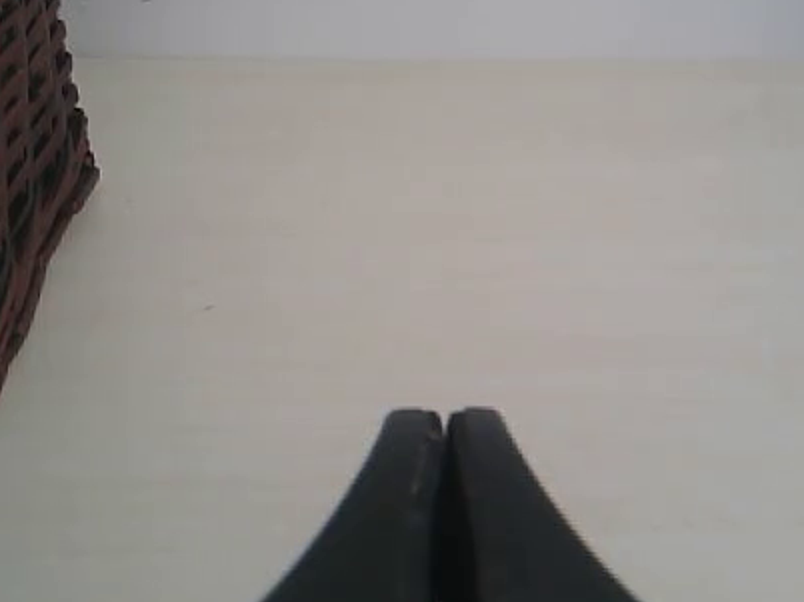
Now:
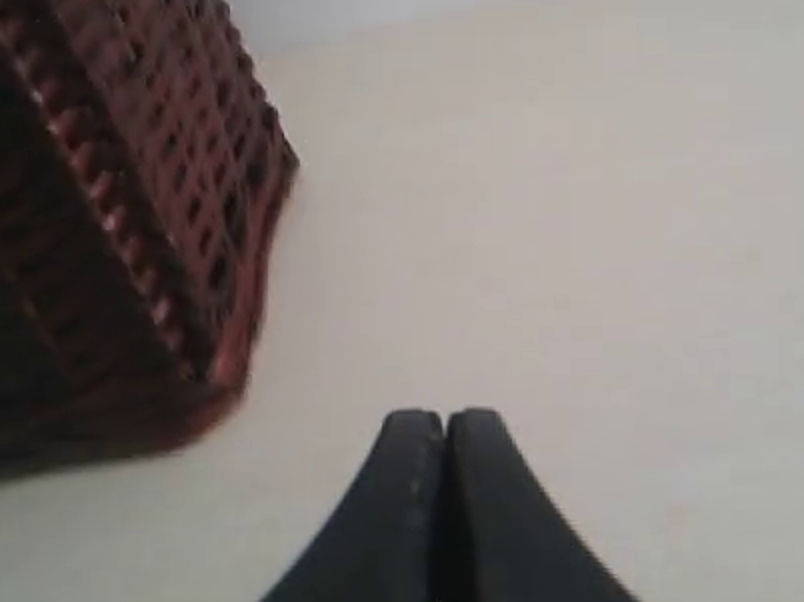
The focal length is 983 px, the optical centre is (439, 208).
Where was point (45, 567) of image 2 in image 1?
out of view
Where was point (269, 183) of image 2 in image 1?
[63, 188]
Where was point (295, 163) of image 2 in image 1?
[94, 172]
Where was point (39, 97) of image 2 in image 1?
out of view
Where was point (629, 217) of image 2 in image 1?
[425, 287]
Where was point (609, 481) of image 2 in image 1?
hidden
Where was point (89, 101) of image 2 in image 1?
out of view
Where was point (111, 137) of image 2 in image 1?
out of view
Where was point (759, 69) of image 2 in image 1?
[560, 172]
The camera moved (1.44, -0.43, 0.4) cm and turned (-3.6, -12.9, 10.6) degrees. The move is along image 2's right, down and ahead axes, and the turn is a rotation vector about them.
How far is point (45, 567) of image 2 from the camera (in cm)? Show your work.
Match in image 1: out of view, so can't triangulate
Depth by eye ≈ 35.3 cm
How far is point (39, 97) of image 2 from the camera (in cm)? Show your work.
Match in image 1: out of view, so can't triangulate
Depth by eye ≈ 31.2 cm
